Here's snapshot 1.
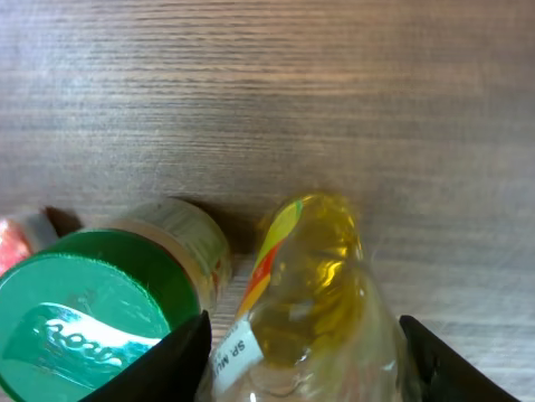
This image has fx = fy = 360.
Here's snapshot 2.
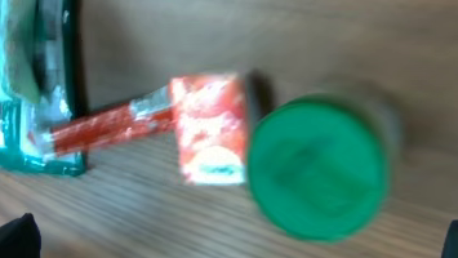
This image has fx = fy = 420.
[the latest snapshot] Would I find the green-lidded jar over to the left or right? right
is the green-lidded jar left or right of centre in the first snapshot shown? left
